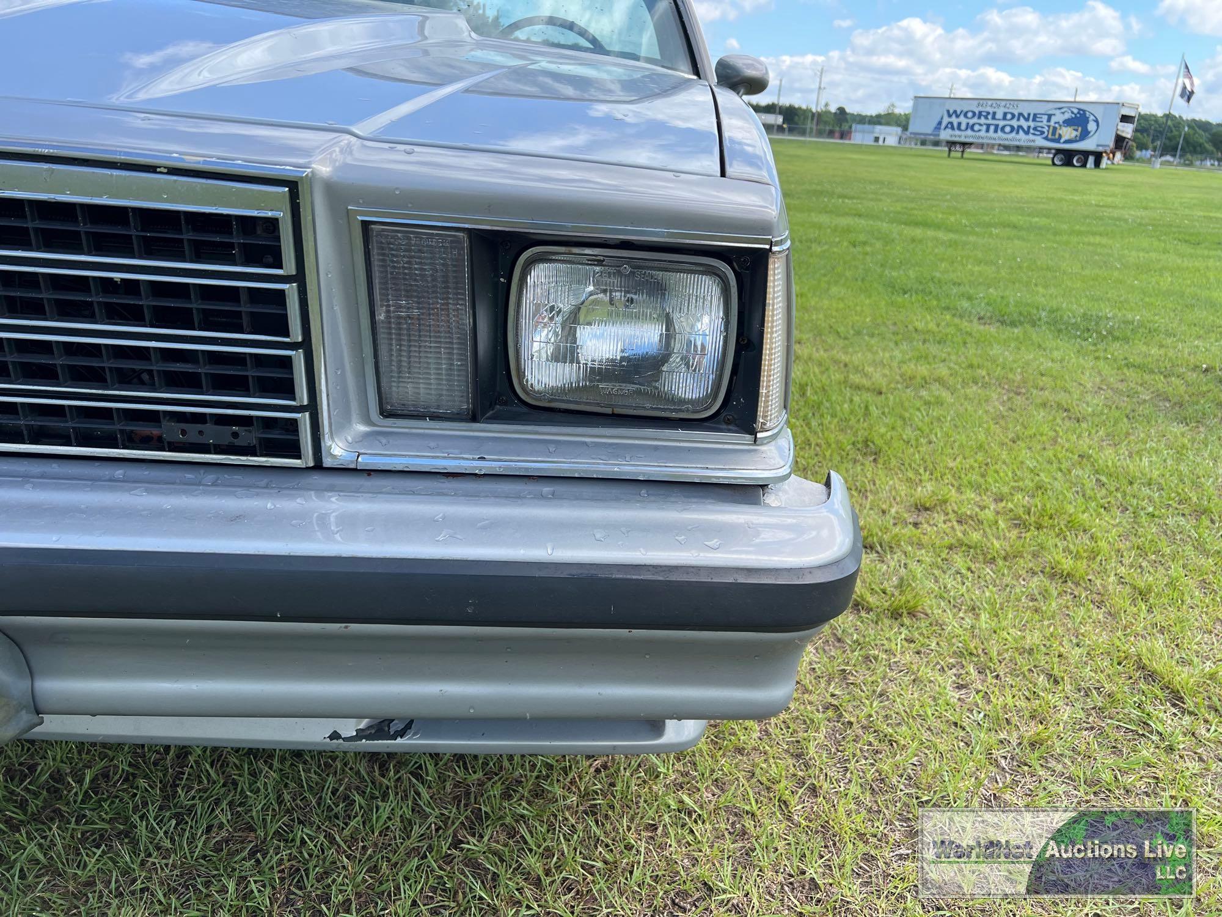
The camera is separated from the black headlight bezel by 0.868 m.
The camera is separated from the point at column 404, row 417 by 0.864 m.
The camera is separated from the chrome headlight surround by 0.858 m.
